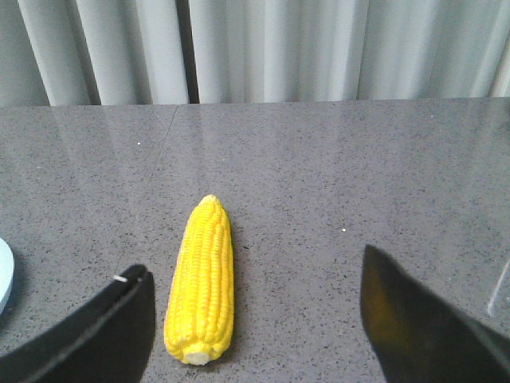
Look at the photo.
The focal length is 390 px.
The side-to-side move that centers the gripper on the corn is 0.043 metres to the left.
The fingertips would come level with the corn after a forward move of 0.160 metres.
